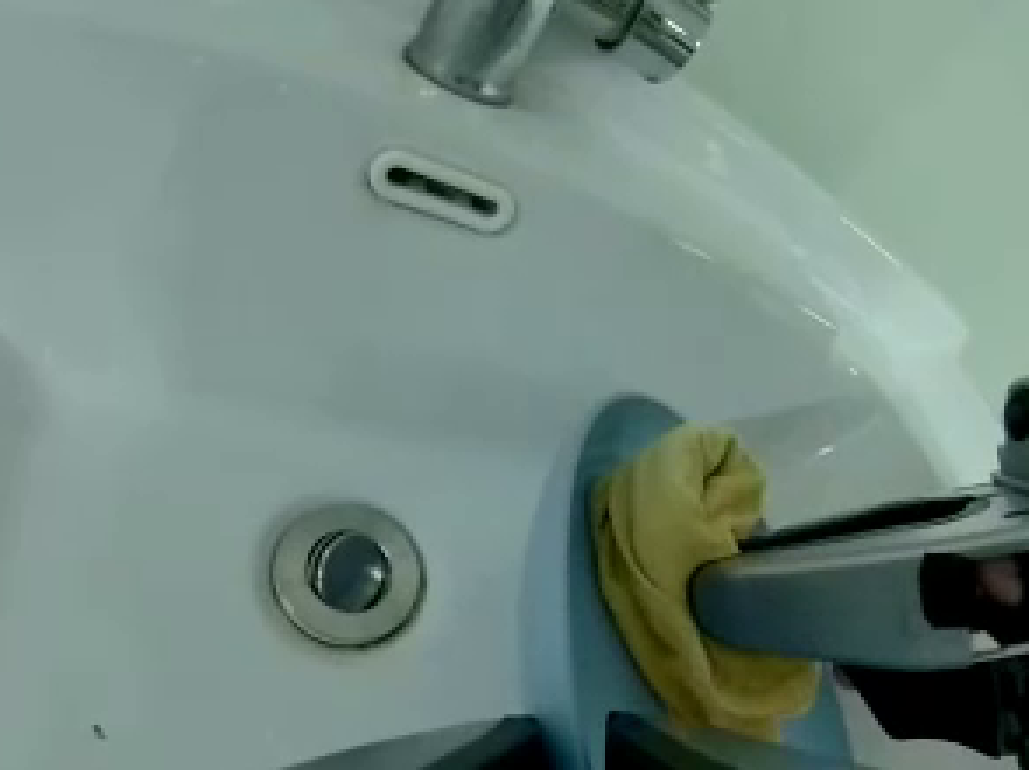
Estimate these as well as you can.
distant one of the round metal drain, the chrome tap: The round metal drain
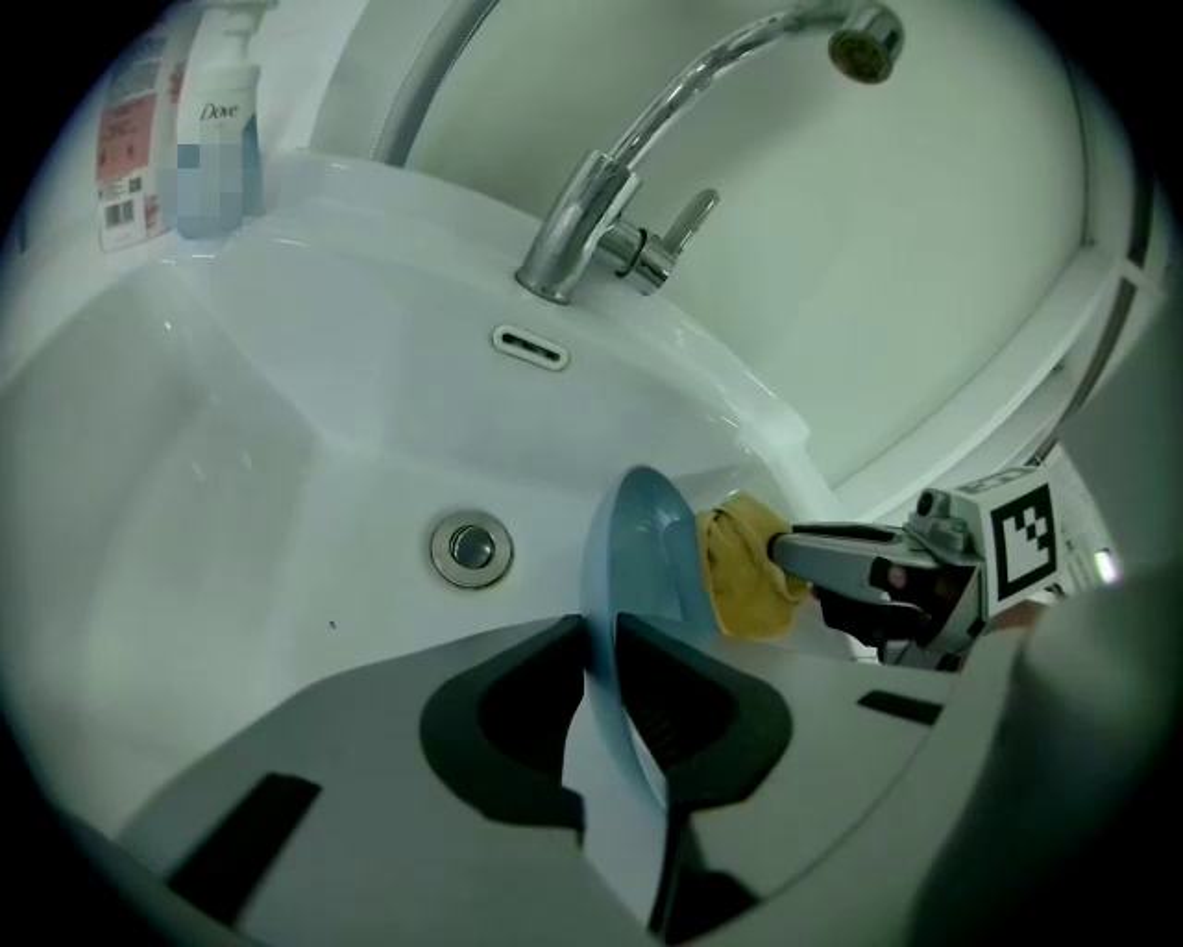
distant one of the chrome tap, the round metal drain: The round metal drain
